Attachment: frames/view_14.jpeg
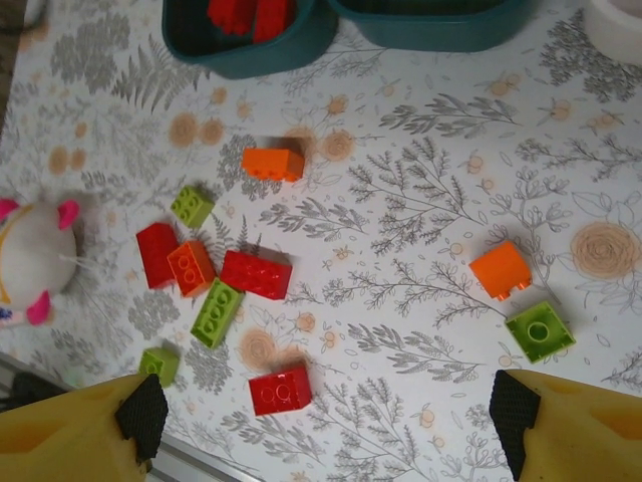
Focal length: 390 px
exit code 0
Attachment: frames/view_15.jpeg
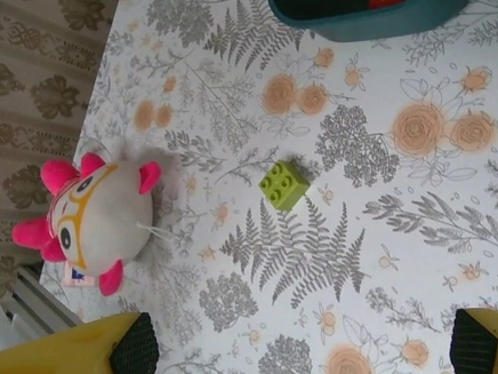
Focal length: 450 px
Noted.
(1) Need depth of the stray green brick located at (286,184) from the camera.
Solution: 38.2 cm
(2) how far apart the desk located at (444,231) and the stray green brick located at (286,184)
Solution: 13.6 cm
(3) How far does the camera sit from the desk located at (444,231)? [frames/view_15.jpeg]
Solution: 31.6 cm
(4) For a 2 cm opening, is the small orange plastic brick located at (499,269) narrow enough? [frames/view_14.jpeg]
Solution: no
